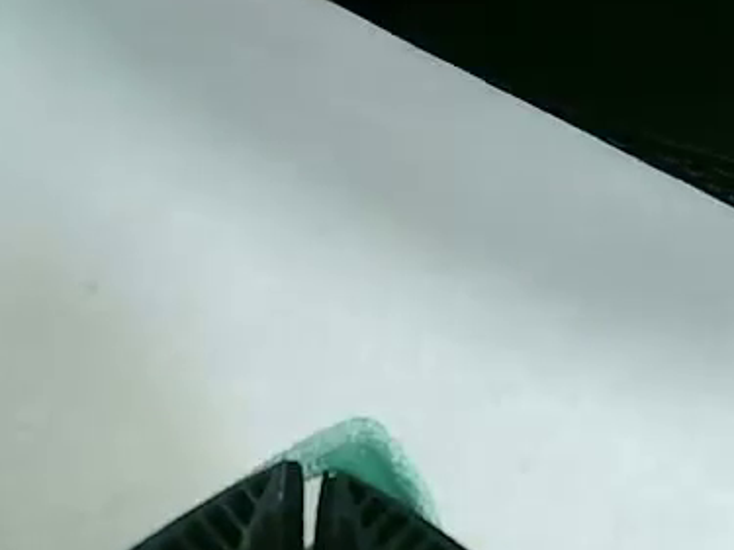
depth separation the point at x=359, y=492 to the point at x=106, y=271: 24 cm
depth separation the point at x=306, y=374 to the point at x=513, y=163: 7 cm
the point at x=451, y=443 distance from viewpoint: 35 cm
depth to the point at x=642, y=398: 37 cm
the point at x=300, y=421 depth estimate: 34 cm
